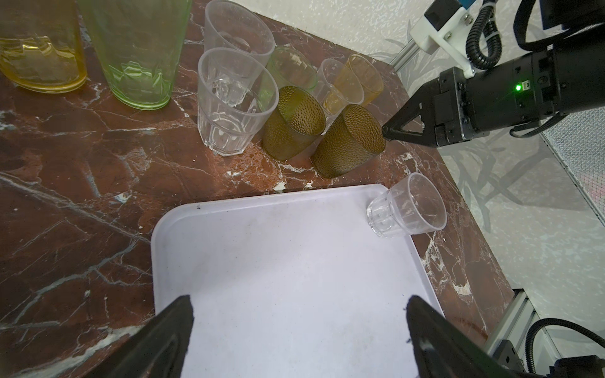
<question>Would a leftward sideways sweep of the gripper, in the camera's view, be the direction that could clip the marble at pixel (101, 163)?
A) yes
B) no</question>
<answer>A)</answer>
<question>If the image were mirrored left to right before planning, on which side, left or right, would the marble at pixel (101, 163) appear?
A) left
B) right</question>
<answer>B)</answer>
